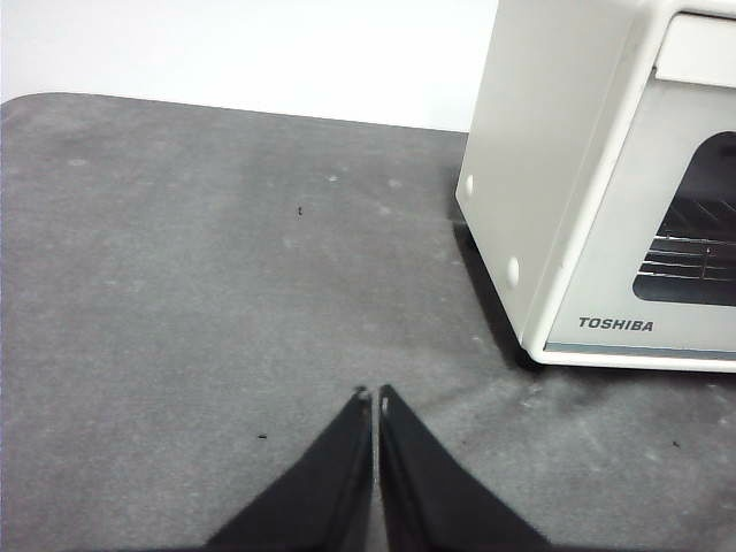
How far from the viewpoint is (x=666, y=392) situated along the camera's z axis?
1.026 ft

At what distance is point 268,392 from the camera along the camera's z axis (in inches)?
10.96

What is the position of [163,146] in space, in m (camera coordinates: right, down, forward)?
(-0.221, -0.135, 0.544)

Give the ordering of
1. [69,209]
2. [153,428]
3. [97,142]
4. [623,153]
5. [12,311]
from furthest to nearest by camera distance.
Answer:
[97,142]
[69,209]
[12,311]
[153,428]
[623,153]

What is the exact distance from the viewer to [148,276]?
0.352m

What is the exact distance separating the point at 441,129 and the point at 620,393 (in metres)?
0.481

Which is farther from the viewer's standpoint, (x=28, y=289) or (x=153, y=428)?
(x=28, y=289)

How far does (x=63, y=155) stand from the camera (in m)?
0.497

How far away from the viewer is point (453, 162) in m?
0.605

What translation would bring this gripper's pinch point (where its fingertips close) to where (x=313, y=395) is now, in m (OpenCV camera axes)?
(-0.035, 0.034, 0.157)

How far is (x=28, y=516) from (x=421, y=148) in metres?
0.529

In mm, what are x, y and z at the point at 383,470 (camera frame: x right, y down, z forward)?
(1, 37, 101)

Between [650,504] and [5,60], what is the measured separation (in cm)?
77.9

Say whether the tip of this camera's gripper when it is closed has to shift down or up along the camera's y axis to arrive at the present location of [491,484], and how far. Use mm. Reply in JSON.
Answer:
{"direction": "down", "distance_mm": 68}

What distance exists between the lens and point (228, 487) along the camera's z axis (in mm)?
230

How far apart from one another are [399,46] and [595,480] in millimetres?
556

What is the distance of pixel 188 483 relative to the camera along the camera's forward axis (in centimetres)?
22.9

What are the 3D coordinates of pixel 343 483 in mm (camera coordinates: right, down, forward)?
(-5, 31, 79)

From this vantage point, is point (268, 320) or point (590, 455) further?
point (268, 320)

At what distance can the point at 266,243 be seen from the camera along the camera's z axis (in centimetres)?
40.6

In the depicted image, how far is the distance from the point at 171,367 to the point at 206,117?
437mm

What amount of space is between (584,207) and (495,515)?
0.190m

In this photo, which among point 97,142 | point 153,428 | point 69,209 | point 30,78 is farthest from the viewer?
point 30,78

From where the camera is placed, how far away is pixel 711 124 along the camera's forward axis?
213 mm

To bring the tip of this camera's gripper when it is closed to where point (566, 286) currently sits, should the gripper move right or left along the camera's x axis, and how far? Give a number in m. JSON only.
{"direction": "right", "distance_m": 0.092}

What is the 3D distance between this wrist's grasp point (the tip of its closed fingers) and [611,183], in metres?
0.159

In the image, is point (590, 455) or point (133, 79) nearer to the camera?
point (590, 455)
